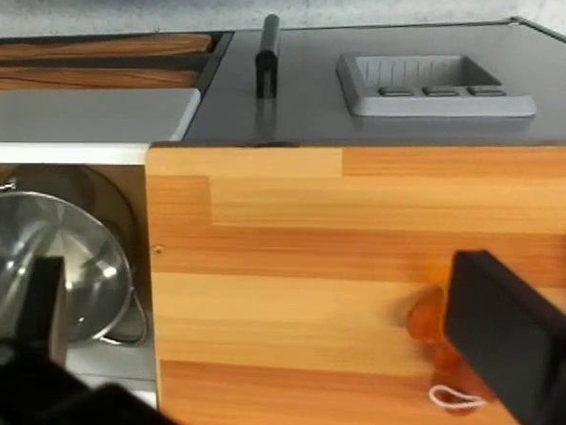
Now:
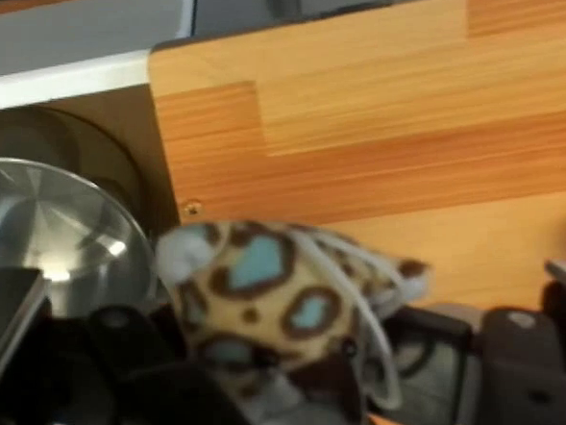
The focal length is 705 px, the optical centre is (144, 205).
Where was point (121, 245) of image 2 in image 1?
[113, 270]
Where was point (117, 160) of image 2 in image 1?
[117, 209]
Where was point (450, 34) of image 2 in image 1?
[331, 170]
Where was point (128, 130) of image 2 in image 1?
[130, 188]
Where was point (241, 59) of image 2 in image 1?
[202, 161]
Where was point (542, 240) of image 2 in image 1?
[372, 311]
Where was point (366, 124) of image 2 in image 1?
[275, 216]
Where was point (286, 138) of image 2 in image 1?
[224, 216]
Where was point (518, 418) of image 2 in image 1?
on the gripper
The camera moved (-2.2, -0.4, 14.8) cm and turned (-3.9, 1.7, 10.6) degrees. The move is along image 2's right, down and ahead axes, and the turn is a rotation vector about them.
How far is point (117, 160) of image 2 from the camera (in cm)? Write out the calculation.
In image 1: (117, 209)
Lens distortion: small
Corrected for the turn = (117, 209) rotated by (3.9, -1.7, -10.6) degrees = (93, 168)
Shift in x = 93 - 117 = -24 px
Pixels from centre = 93 - 144 = -51 px
Depth = (focal length · move right - pixels from centre · move ahead) / shift = (705 · (-2.2) - (-51) · 14.8) / (-24) = (-1551 - (-754.8)) / (-24) = -796.2 / (-24) = 33.2 cm
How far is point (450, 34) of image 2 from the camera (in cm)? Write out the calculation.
In image 1: (331, 170)
Lens distortion: small
Corrected for the turn = (331, 170) rotated by (3.9, -1.7, -10.6) degrees = (296, 90)
Shift in x = 296 - 450 = -154 px
Pixels from centre = 296 - 144 = 152 px
Depth = (focal length · move right - pixels from centre · move ahead) / shift = (705 · (-2.2) - 152 · 14.8) / (-154) = (-1551 - 2249.6) / (-154) = -3800.6 / (-154) = 24.7 cm
